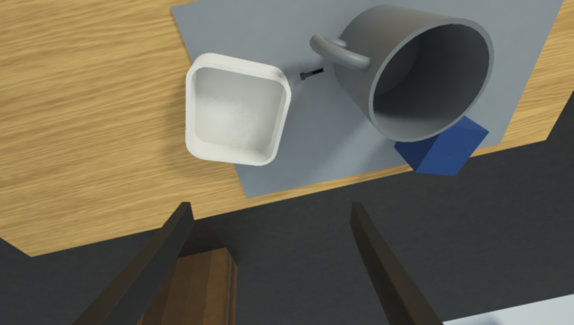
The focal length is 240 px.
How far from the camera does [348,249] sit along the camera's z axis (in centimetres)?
216.2

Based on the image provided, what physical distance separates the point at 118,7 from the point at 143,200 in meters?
0.215

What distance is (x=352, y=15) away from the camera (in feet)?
0.696

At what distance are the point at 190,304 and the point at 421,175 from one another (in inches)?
70.77

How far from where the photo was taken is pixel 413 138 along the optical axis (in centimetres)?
19.0

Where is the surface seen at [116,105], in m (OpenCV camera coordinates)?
(-0.165, -0.054, 0.235)

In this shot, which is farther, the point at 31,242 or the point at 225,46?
the point at 31,242

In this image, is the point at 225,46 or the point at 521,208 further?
the point at 521,208

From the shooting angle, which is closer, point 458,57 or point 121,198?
point 458,57

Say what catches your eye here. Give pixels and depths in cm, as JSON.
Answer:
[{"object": "bolt", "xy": [311, 73], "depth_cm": 23.3}, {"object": "block", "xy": [443, 148], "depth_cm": 25.1}, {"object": "mug", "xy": [415, 73], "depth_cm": 23.6}, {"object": "tray", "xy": [235, 110], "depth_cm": 24.8}]

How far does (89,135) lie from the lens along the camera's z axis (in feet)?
0.821

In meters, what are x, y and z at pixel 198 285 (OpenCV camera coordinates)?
(-0.621, 0.864, 1.717)

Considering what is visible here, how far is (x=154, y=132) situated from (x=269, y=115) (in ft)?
0.399

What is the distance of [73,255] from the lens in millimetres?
1763

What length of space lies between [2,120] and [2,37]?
83mm

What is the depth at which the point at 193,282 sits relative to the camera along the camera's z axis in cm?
174.5

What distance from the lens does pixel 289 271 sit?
2.261m

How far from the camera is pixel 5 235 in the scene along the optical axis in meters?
0.318
